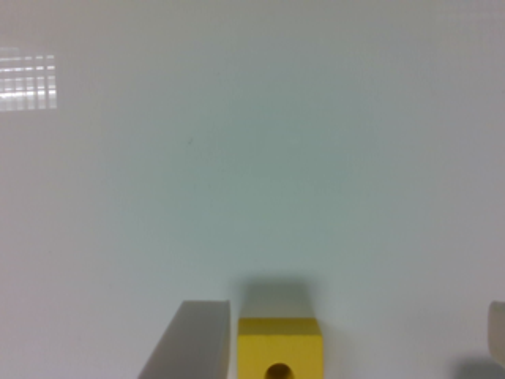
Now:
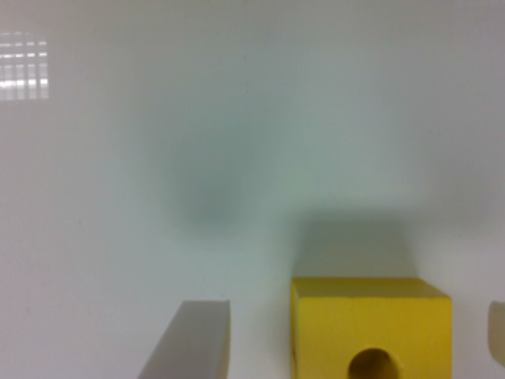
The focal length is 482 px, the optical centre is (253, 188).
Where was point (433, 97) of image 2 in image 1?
[323, 210]
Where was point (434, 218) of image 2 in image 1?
[325, 283]
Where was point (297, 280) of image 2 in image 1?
[241, 321]
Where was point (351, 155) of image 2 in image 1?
[274, 245]
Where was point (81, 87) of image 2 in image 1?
[110, 205]
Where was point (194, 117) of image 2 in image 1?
[179, 222]
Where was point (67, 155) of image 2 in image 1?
[101, 246]
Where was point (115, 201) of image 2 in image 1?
[131, 273]
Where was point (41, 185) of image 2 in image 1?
[86, 264]
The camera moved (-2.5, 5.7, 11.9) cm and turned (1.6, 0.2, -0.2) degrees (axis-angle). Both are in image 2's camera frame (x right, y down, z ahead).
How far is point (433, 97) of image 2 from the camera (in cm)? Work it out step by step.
Match in image 1: (323, 210)
Lens distortion: small
Without the rotation = (323, 210) rotated by (-1.6, -0.2, 0.2) degrees = (321, 224)
Parallax in y = 224 - 97 = 127 px
Pixels from centre = 224 - 188 = 36 px
Depth = (focal length * move down - pixels from centre * move ahead) / parallax = (482 * 5.7 - 36 * 11.9) / 127 = (2747.4 - 428.4) / 127 = 2319 / 127 = 18.3 cm
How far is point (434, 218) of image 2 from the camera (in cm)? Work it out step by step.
Match in image 1: (325, 283)
Lens distortion: small
Without the rotation = (325, 283) rotated by (-1.6, -0.2, 0.2) degrees = (323, 297)
Parallax in x = 323 - 434 = -111 px
Pixels from centre = 323 - 253 = 70 px
Depth = (focal length * move right - pixels from centre * move ahead) / parallax = (482 * (-2.5) - 70 * 11.9) / (-111) = (-1205 - 833) / (-111) = -2038 / (-111) = 18.4 cm
